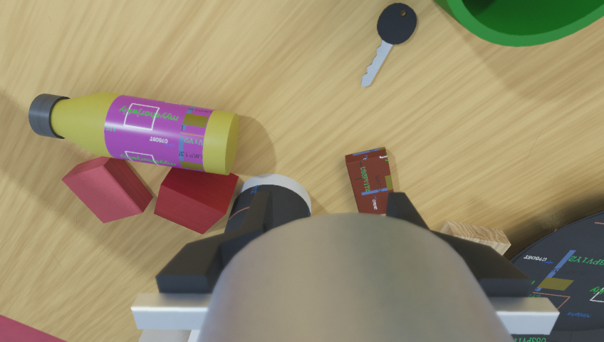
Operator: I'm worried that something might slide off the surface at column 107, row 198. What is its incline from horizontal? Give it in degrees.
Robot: 0°
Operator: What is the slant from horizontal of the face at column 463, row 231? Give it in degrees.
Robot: 90°
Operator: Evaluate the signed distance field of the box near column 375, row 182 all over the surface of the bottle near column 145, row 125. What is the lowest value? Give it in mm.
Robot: 87mm
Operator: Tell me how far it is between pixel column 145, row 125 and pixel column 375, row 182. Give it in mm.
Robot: 172mm
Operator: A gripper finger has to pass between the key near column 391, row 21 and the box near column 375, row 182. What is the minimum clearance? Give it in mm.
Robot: 53mm
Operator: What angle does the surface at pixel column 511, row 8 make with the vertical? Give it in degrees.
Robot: 4°
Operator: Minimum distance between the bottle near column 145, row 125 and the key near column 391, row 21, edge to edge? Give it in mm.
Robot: 90mm
